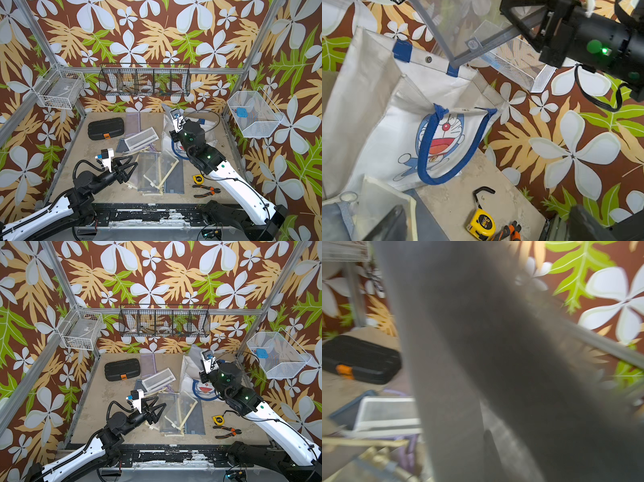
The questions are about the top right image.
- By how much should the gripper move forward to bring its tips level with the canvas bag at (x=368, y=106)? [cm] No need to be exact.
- about 24 centimeters
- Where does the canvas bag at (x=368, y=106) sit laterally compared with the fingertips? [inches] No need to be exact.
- left by 8 inches
